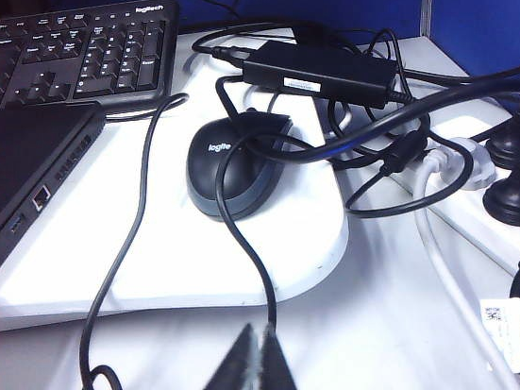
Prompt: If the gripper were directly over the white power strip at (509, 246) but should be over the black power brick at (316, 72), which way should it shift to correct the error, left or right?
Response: Left

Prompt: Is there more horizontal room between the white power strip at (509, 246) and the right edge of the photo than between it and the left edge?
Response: No

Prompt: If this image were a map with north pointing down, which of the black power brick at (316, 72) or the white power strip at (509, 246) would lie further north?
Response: The white power strip

